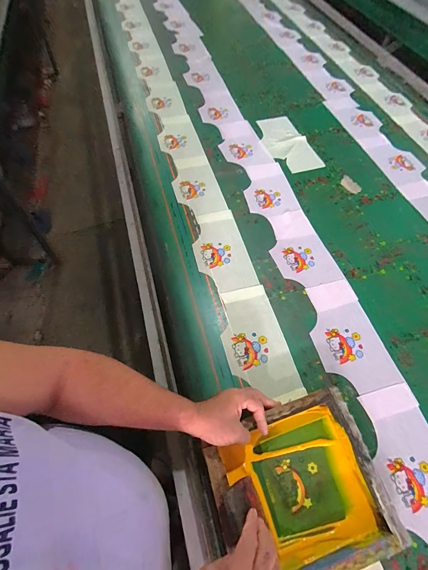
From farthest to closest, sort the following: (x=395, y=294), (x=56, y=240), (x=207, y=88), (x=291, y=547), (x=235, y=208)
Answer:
1. (x=56, y=240)
2. (x=207, y=88)
3. (x=235, y=208)
4. (x=395, y=294)
5. (x=291, y=547)

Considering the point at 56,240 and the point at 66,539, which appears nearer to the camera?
the point at 66,539

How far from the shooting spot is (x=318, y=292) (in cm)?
69.6

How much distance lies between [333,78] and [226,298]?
112.1 centimetres

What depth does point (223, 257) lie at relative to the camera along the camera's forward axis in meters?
0.736

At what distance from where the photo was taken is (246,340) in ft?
2.063

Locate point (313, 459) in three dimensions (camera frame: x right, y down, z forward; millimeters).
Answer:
(183, 323, 520)

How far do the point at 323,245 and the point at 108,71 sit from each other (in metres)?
1.249

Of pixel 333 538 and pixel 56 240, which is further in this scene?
pixel 56 240

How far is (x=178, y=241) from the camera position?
0.748 m

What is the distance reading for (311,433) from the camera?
539 mm

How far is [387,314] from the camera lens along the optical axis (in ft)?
2.202

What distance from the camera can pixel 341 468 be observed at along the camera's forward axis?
0.513 meters

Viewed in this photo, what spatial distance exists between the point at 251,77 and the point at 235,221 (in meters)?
0.758

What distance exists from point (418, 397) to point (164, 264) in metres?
0.639

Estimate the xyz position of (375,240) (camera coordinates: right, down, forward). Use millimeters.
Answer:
(445, -123, 775)

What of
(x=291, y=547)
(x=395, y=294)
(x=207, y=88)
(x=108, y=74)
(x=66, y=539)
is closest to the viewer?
(x=66, y=539)

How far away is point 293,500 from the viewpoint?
48.8 cm

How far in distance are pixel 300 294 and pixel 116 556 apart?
571 millimetres

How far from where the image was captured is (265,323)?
651 mm

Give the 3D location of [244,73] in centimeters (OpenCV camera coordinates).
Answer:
(12.6, -87.7, 116.6)

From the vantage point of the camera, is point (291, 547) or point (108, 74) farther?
point (108, 74)

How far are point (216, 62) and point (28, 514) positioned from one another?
4.822ft
